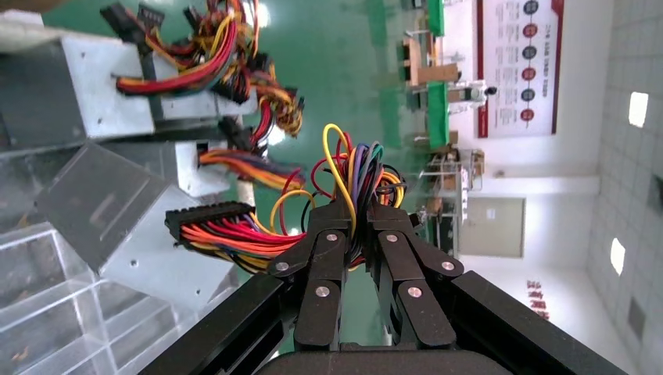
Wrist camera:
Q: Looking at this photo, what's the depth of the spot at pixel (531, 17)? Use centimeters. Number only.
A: 388.2
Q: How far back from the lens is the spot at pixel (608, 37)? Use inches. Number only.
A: 145.6
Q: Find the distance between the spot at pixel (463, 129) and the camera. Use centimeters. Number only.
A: 434.7
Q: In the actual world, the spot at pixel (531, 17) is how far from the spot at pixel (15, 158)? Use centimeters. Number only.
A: 481.0
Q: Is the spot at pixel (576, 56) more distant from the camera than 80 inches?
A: yes
